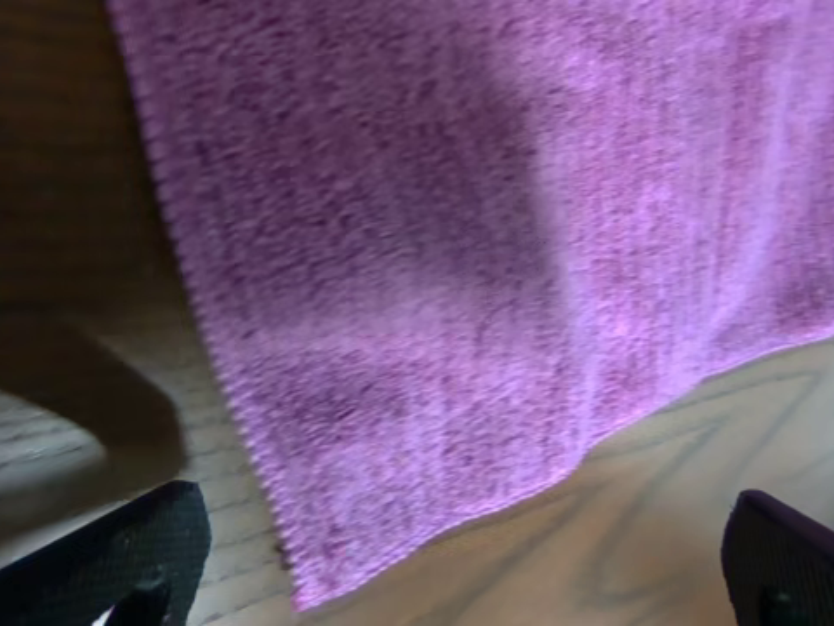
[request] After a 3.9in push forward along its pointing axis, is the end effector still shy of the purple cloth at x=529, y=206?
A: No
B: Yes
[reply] A
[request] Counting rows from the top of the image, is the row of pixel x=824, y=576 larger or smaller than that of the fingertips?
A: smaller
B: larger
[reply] B
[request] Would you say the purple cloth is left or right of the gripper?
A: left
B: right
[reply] B
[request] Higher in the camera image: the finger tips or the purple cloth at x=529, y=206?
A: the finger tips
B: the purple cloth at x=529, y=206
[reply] B
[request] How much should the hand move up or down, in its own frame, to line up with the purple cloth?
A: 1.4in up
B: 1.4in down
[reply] A
